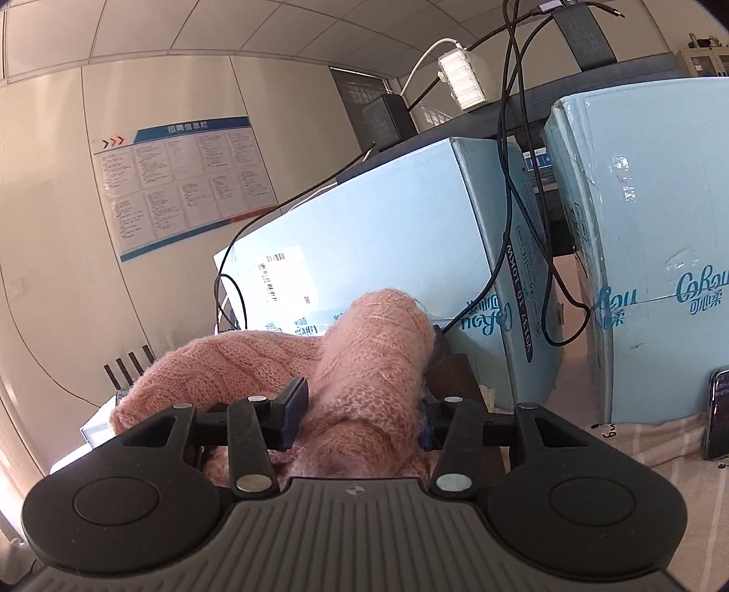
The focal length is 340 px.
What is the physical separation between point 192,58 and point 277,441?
9.184 ft

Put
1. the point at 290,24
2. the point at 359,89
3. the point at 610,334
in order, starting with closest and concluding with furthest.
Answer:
the point at 610,334
the point at 290,24
the point at 359,89

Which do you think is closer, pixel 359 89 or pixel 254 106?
pixel 254 106

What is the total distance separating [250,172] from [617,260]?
2.373 m

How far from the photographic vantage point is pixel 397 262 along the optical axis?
29.4 centimetres

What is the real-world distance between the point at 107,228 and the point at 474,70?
1.913 m

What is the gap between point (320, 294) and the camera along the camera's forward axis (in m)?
0.392

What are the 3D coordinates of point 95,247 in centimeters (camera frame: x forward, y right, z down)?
(142.1, -137.1, -30.1)

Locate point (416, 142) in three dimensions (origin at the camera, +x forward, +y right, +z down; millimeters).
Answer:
(321, 66, -167)

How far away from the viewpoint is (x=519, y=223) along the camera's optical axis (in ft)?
0.866

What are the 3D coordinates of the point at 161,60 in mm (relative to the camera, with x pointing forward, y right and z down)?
(1655, -1346, -1719)

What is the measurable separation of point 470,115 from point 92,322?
1.851m

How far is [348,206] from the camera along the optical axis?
0.305 metres

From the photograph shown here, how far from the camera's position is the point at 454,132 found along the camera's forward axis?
28.2 cm

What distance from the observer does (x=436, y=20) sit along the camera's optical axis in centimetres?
232.8

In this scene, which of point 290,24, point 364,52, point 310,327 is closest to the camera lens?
point 310,327

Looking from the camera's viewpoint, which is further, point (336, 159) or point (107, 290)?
point (336, 159)

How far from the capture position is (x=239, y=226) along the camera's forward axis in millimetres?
2098

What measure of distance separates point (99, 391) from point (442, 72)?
6.198 feet

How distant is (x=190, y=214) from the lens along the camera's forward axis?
1850 mm

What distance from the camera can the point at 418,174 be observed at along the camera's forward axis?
0.243 m

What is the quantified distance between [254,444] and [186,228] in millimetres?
2060

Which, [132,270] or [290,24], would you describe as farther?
[290,24]
